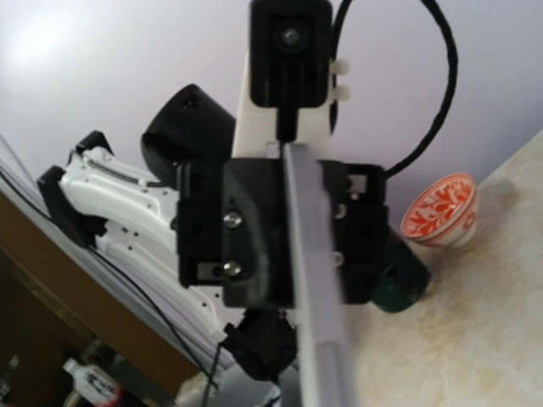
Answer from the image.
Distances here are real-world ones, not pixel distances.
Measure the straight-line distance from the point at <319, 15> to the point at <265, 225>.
In the real scene, the point at <319, 15> and the point at <265, 225> are separated by 9.6 centimeters, point to point.
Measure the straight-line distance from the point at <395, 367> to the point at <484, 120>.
In the real scene, the point at <395, 367> and the point at <484, 120> are separated by 40.3 centimeters, point to point.
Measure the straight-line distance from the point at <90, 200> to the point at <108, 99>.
In the real scene, the point at <90, 200> and the point at <108, 99> are separated by 31.3 centimeters, point to point.
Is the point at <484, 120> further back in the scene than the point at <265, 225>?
Yep
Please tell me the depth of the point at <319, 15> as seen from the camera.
In camera coordinates, the point at <319, 15> has a depth of 17.3 centimeters.
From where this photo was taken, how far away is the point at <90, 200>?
From the lens, the point at <90, 200> is about 42.2 centimeters away.
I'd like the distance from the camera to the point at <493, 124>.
From where the picture was taken, the point at <493, 124> is about 62.5 centimeters away.
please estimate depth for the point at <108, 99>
The z-distance from the camera to the point at <108, 99> is 67.4 centimeters.
